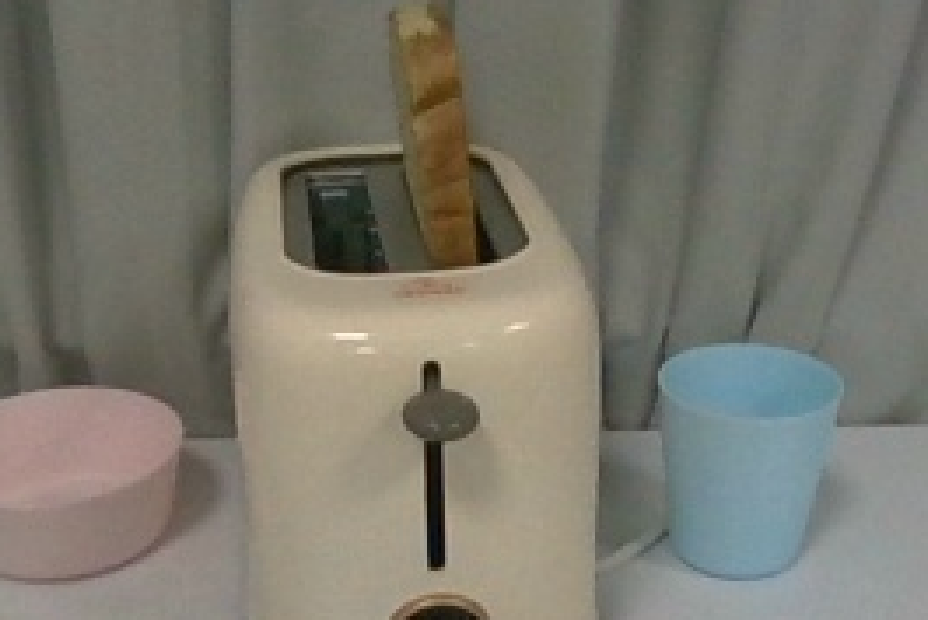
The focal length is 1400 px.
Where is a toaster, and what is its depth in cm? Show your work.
Pixel: (414, 397)
Edge pixels: (239, 422), (597, 422)
Size in the image = 597 − 239 = 358 px
Real size ≈ 12.5 cm
Depth = focal length × real size / size in the image = 1400 × 12.5 / 358 = 48.9 cm
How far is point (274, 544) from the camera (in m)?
0.503
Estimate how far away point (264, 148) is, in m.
0.615
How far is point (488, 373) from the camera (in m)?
0.462
